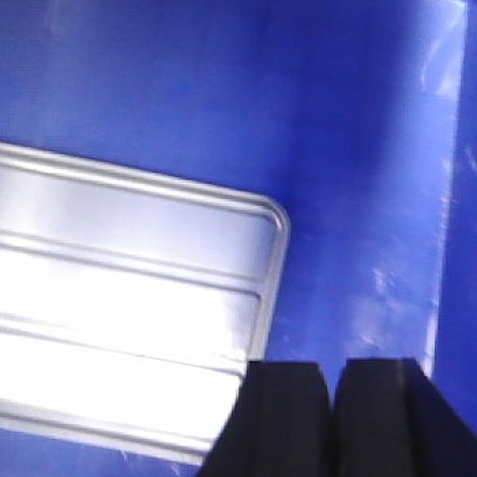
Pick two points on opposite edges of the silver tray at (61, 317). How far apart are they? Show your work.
Real size ~ 14.3 cm
Opposite edges: (39, 432), (91, 163)
Apparent size = sqrt((91 - 39)**2 + (432 - 163)**2) = 274 px
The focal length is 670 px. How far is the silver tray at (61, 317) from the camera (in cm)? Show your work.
Distance from the camera = focal length * real size / apparent size = 670 * 14.3 / 274 = 35.0 cm
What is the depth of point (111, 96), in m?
0.385
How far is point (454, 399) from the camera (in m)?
0.252
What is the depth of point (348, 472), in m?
0.084
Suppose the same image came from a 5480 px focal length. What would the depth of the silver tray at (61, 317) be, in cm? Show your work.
Distance from the camera = focal length * real size / apparent size = 5480 * 14.3 / 274 = 286.0 cm
